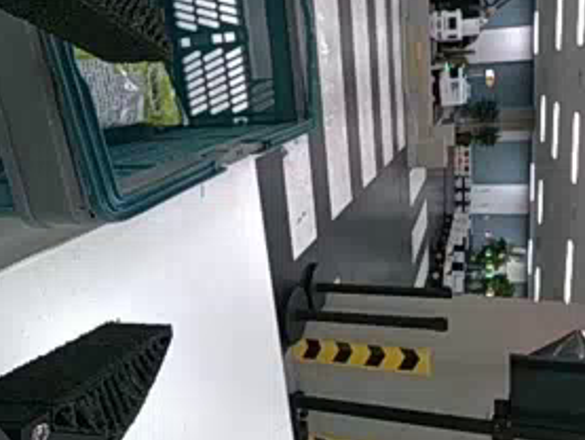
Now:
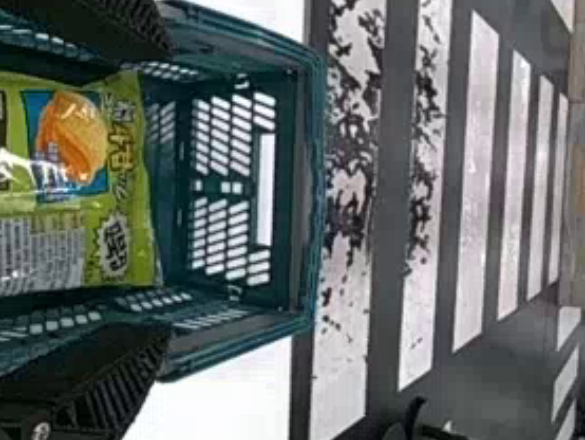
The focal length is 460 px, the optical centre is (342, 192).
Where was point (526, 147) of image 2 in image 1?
[368, 25]
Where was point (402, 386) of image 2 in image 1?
[296, 255]
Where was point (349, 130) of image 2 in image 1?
hidden
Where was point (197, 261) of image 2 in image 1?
[199, 106]
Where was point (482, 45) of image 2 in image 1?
out of view
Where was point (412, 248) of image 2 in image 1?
hidden
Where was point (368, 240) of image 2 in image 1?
hidden
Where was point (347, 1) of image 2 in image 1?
out of view
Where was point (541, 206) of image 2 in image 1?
[386, 80]
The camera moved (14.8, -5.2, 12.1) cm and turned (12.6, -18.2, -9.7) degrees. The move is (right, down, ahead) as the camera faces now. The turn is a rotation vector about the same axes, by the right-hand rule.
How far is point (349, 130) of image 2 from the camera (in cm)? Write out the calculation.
Match in image 1: hidden, so can't triangulate
Depth ≈ 193.9 cm
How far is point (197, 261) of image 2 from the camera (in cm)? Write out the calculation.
Match in image 1: (199, 106)
Lens distortion: small
Without the rotation = (199, 106) rotated by (-12.6, 18.2, 9.7) degrees = (358, 201)
Parallax in x = 358 − 197 = 161 px
Pixels from centre = 358 − 342 = 16 px
Depth = (focal length × move right − pixels from centre × move ahead) / parallax = (460 × 14.8 − 16 × 12.1) / 161 = (6808 − 193.6) / 161 = 6614.4 / 161 = 41.1 cm
